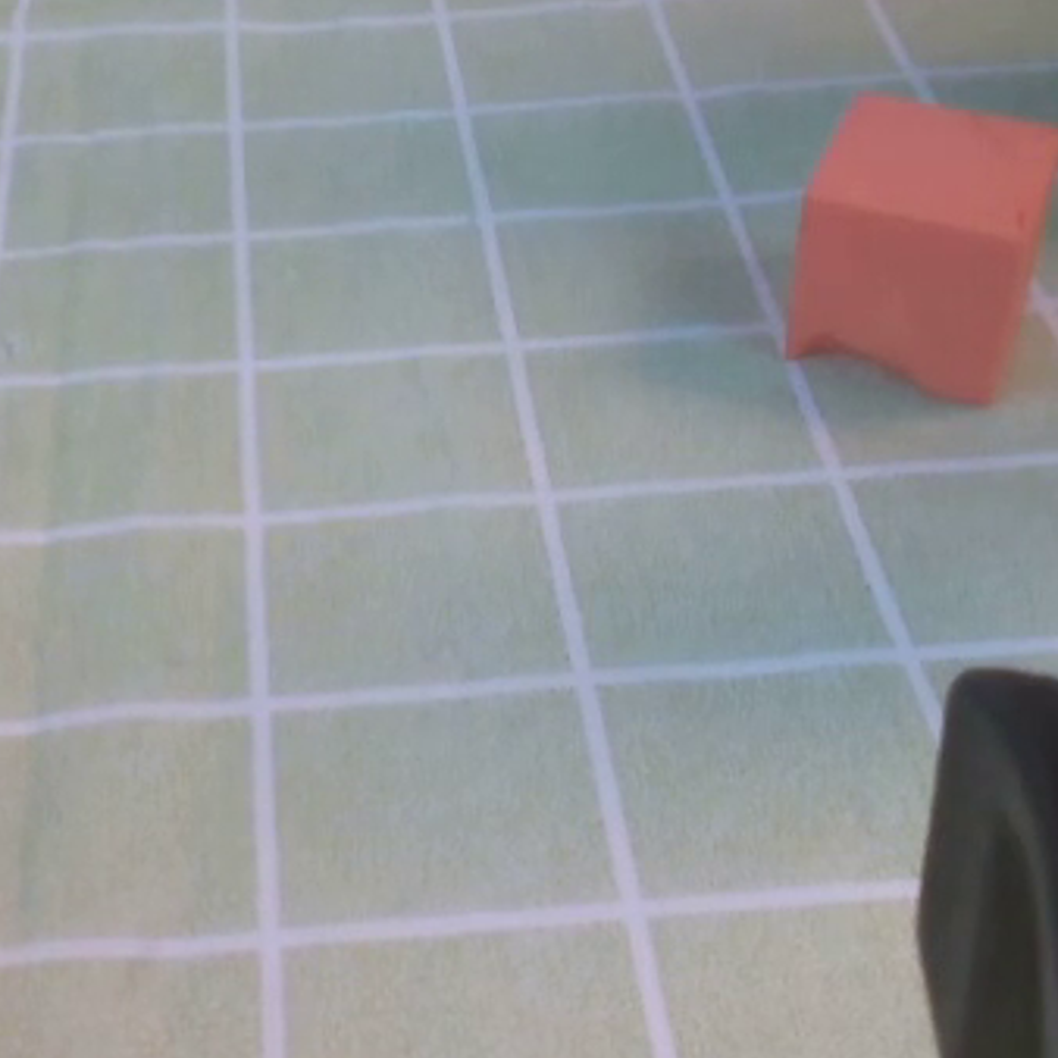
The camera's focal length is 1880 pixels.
Input: Can I get the width of the orange cube?
Output: 3.7 cm
Input: Depth to the orange cube, please.
Output: 30.5 cm
